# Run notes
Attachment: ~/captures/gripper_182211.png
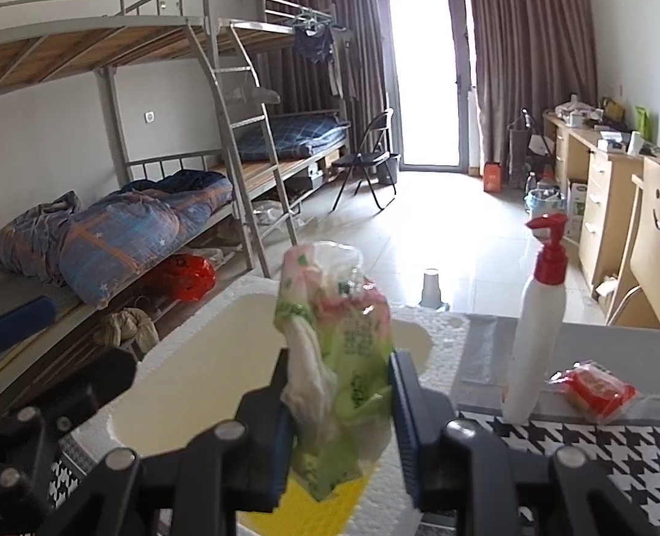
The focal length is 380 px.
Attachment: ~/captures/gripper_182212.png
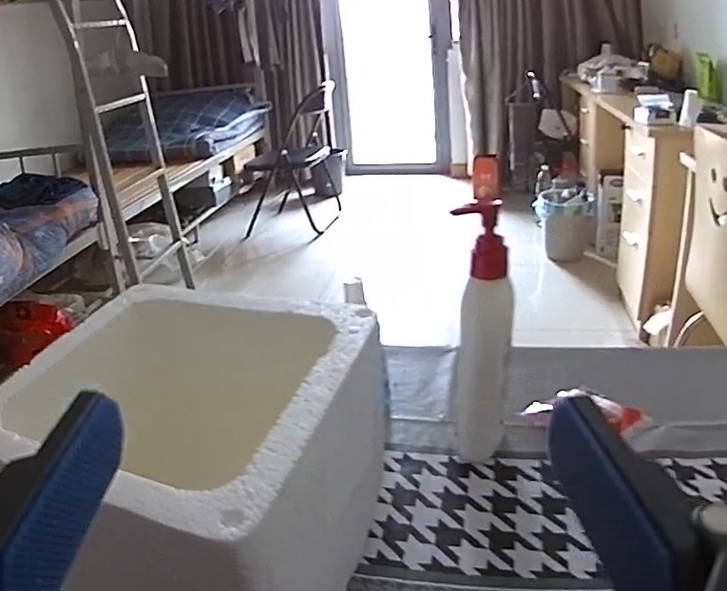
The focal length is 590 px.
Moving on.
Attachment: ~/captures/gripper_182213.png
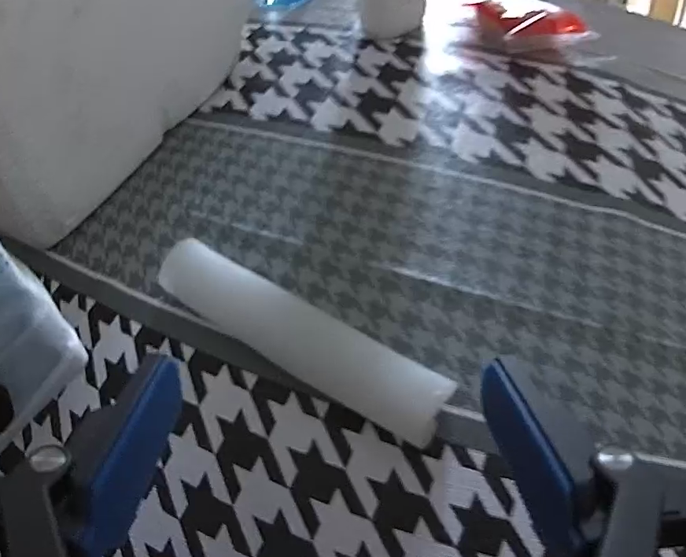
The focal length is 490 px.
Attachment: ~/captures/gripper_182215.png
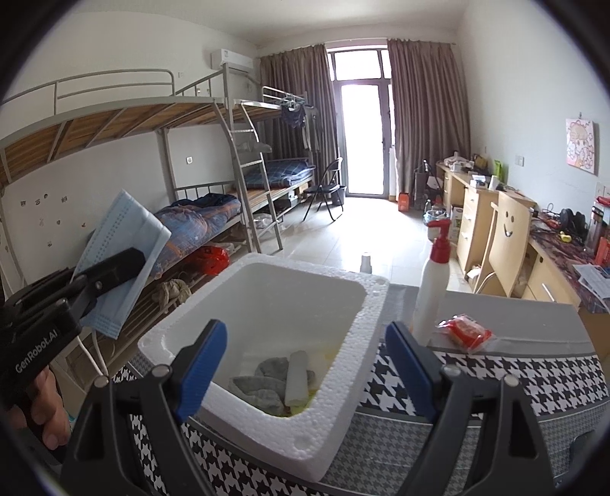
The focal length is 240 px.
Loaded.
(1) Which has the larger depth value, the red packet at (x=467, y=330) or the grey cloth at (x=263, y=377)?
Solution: red packet
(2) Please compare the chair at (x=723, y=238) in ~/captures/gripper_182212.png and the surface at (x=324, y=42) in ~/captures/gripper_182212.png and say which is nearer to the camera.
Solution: chair at (x=723, y=238) in ~/captures/gripper_182212.png
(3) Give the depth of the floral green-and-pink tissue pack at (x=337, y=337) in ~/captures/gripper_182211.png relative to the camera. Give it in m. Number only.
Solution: 0.11
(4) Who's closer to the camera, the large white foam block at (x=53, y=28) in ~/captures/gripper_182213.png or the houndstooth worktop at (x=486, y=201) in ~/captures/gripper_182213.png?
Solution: large white foam block
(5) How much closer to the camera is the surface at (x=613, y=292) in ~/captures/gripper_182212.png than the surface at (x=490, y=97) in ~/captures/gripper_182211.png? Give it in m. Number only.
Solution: 0.75
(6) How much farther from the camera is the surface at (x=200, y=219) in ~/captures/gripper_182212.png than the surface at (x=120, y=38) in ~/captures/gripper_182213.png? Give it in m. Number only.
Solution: 2.94
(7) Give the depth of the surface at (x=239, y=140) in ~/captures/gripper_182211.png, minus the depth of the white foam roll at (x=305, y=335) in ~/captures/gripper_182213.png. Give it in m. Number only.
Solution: 3.09
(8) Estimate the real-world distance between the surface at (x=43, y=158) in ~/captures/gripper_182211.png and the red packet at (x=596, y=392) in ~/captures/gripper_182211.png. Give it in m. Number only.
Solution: 2.61
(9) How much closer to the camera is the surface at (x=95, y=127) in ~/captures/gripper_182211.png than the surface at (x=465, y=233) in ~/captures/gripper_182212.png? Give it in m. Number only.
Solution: 0.94
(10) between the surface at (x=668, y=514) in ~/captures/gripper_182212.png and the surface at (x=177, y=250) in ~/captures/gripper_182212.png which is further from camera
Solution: surface at (x=177, y=250) in ~/captures/gripper_182212.png
